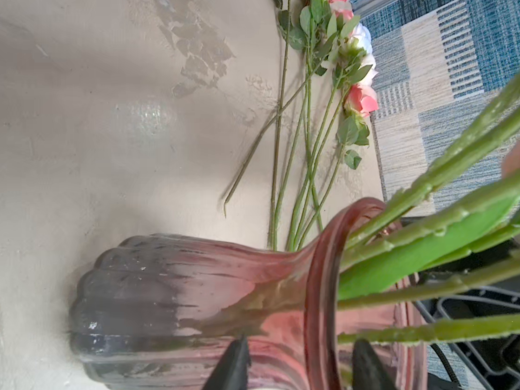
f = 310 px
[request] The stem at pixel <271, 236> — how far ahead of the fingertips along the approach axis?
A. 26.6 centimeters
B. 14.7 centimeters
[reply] A. 26.6 centimeters
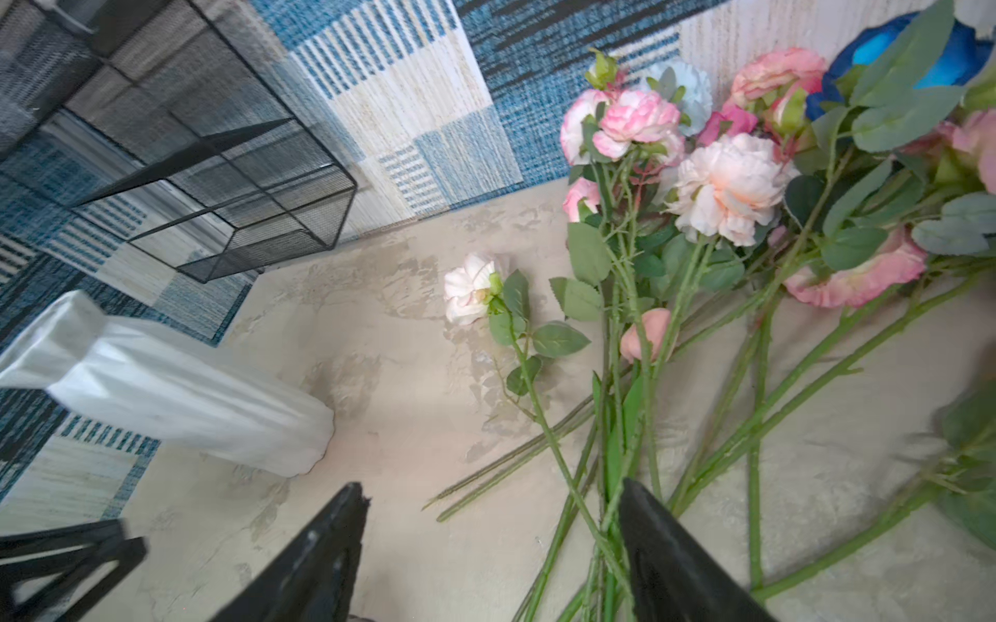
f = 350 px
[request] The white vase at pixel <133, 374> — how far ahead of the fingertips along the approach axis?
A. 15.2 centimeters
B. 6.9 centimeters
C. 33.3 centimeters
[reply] A. 15.2 centimeters
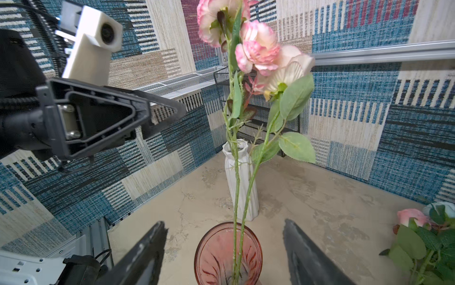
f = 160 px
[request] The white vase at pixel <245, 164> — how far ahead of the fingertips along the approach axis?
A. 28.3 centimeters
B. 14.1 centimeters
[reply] A. 28.3 centimeters
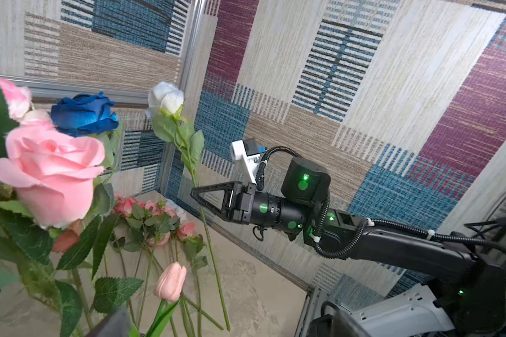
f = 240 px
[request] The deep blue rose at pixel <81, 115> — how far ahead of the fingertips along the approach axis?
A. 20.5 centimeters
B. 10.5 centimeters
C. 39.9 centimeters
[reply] A. 20.5 centimeters
